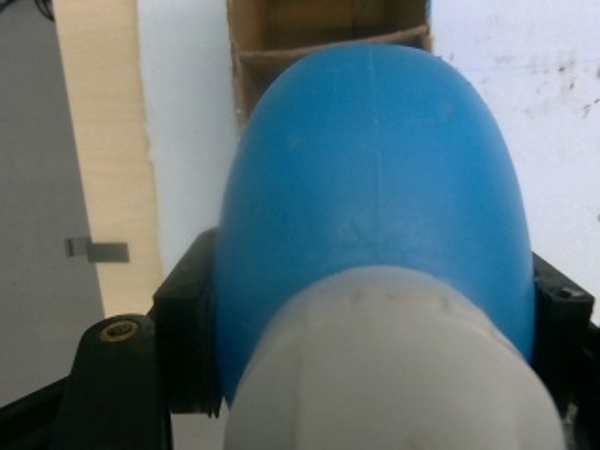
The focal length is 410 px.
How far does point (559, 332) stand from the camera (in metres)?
0.076

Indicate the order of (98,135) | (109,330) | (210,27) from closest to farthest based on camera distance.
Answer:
1. (109,330)
2. (210,27)
3. (98,135)

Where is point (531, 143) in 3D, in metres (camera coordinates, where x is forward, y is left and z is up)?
(0.356, -0.207, 0.073)

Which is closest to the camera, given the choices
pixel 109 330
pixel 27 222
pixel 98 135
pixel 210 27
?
pixel 109 330

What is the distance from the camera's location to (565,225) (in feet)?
1.203

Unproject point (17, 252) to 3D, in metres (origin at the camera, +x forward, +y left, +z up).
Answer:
(1.177, 0.808, -0.078)

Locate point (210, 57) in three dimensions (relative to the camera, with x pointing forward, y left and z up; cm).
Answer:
(37.4, 8.1, 15.4)

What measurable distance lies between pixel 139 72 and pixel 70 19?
8.3cm

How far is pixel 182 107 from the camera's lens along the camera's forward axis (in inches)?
15.25

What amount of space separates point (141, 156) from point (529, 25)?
1.223ft

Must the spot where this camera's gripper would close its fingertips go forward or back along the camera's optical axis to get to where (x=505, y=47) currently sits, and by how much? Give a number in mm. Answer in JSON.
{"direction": "forward", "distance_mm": 231}

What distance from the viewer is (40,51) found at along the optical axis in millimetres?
1087

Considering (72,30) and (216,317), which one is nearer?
(216,317)

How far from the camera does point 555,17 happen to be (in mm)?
336

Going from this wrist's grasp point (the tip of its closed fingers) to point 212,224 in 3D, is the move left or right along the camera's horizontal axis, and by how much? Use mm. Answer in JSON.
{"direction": "left", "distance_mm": 99}

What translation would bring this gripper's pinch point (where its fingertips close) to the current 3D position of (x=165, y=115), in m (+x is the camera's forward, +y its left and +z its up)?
(0.278, 0.140, 0.112)

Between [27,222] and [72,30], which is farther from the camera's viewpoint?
[27,222]

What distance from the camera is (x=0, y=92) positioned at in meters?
1.113

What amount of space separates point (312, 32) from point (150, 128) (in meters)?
0.176

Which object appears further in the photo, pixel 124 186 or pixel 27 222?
pixel 27 222

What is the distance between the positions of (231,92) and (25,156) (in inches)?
40.44

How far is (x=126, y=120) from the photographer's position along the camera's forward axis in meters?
0.401

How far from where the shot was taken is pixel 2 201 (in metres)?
1.158

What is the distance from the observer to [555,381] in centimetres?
7.8

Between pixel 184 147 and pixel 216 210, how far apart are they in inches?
2.69

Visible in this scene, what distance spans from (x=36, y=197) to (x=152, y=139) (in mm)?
956

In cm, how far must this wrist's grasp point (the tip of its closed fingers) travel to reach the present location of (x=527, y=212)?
32.2
